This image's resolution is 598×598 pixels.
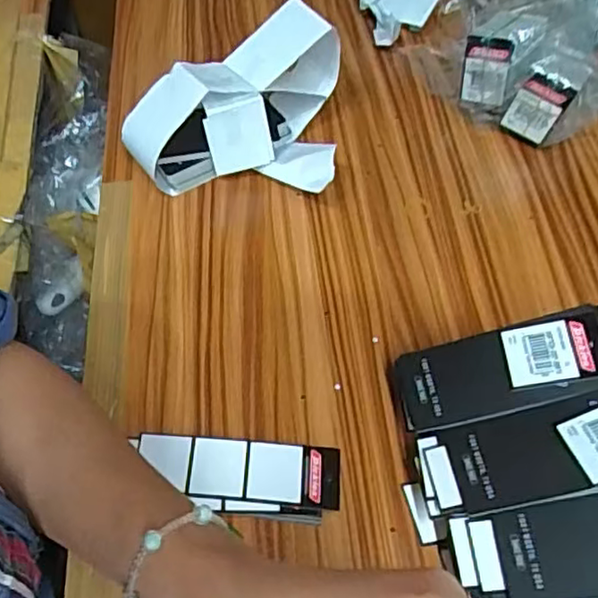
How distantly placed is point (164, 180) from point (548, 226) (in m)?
0.293

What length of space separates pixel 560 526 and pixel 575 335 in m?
0.103

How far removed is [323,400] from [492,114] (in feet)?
0.947

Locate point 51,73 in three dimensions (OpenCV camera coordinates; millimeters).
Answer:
(-245, -221, 610)

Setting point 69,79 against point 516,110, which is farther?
point 69,79

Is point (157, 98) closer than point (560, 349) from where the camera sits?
No

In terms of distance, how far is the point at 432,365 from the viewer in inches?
14.83

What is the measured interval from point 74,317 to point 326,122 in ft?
0.929

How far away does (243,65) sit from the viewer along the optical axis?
0.485 meters

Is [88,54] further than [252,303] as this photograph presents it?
Yes

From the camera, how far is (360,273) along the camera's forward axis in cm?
45.4

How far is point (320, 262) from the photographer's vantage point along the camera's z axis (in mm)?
456

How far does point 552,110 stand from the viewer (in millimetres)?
504

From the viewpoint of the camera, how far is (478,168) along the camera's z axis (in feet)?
1.737

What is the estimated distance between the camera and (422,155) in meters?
0.544

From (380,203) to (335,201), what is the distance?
34mm

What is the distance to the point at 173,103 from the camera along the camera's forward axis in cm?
46.0

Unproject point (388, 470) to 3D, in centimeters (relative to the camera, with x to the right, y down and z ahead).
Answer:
(5.2, 10.3, 37.3)

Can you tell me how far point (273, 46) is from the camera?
0.477 m

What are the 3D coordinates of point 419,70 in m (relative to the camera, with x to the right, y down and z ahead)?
(0.102, -0.198, 0.582)

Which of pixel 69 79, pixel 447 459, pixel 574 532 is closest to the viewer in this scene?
pixel 574 532

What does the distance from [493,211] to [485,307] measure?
0.083 m

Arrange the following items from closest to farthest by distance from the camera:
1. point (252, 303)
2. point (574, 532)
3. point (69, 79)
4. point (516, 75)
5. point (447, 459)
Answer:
point (574, 532) → point (447, 459) → point (252, 303) → point (516, 75) → point (69, 79)
